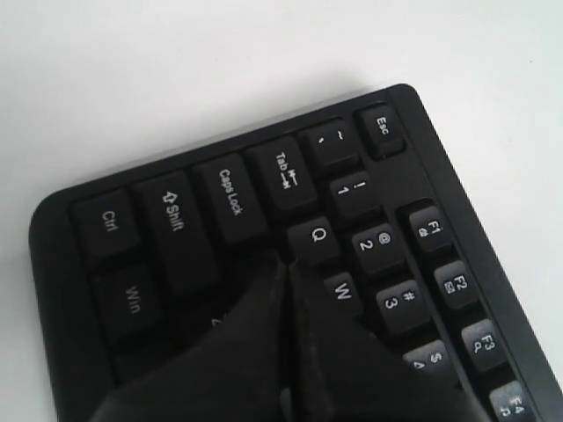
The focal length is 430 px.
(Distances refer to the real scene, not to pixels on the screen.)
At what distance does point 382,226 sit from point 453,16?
0.369 ft

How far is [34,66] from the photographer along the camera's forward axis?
0.160 meters

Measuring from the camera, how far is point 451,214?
0.145 metres

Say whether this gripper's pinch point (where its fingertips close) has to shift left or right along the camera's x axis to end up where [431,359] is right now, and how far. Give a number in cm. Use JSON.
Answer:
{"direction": "right", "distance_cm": 4.3}

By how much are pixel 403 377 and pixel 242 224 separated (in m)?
0.081

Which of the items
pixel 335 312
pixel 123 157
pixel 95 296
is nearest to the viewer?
pixel 335 312

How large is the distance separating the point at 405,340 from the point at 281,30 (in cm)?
12.7

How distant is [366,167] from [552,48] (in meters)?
0.119

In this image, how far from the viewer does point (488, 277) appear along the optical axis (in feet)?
0.460

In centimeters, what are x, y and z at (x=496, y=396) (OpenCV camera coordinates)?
(6.4, 6.0, 12.9)

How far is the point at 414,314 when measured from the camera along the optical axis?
0.133m

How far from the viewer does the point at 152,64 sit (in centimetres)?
16.7

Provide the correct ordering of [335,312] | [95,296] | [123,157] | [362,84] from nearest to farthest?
1. [335,312]
2. [95,296]
3. [123,157]
4. [362,84]

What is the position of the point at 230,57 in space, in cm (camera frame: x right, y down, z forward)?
(-2.0, -5.4, 17.2)

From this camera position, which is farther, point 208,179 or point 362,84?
point 362,84

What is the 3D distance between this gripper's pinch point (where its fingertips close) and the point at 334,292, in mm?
20

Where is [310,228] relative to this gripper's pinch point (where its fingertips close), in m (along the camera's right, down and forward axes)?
(0.008, -0.023, 0.017)

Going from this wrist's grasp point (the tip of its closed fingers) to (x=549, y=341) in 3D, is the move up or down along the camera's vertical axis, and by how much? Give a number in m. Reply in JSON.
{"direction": "down", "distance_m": 0.020}

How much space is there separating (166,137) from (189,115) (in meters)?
0.012

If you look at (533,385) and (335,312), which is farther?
(533,385)

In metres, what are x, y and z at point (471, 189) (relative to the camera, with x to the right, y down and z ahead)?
(0.075, -0.002, 0.171)

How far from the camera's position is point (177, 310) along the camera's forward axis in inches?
5.04

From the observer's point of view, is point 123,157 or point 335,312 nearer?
point 335,312

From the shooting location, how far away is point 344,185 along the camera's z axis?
0.466 feet

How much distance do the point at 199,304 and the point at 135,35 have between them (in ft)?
0.352

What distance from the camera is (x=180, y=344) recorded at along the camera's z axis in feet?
0.413

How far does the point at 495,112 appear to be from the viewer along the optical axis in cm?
18.2
